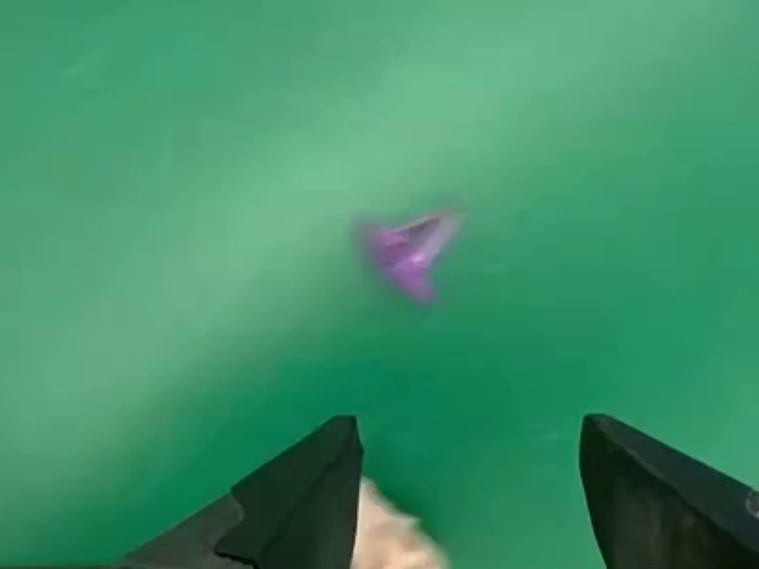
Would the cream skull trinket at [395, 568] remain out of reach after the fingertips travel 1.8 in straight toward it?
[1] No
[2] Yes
[1] No
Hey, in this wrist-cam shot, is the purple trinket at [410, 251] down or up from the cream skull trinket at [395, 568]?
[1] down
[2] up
[2] up
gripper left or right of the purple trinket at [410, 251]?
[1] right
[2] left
[1] right
